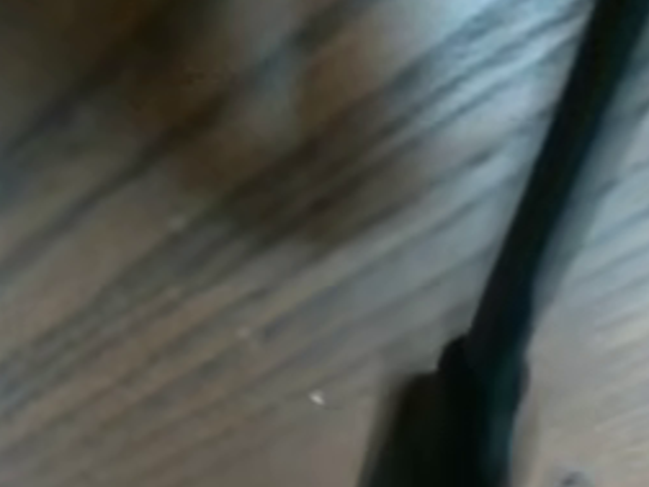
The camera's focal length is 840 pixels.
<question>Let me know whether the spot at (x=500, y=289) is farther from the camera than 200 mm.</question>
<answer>no</answer>
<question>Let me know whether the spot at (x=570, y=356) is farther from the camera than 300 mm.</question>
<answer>no</answer>
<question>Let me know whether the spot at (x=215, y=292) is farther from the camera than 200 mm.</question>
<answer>no</answer>
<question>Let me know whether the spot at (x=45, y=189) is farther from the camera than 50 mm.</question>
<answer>yes</answer>
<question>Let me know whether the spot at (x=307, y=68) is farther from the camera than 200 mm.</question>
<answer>no</answer>
